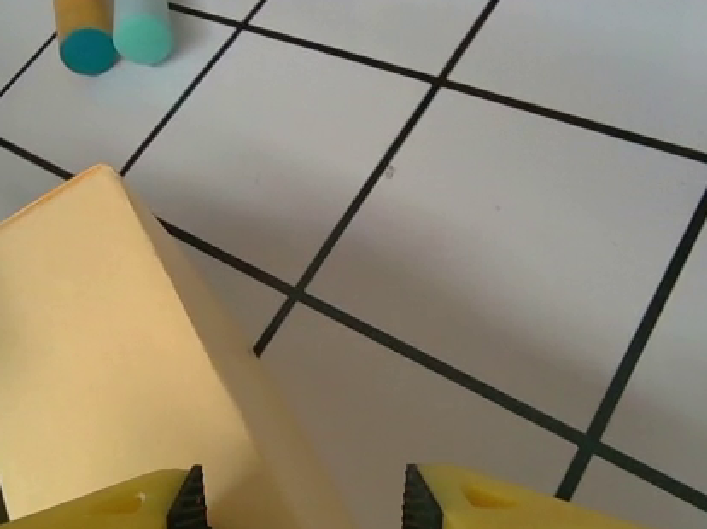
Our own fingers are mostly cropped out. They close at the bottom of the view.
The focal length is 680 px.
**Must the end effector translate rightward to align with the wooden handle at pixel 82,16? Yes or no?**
No.

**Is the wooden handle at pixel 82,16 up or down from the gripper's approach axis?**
You'd move up.

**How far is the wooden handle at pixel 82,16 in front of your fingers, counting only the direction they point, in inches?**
Looks like 9.9 inches.

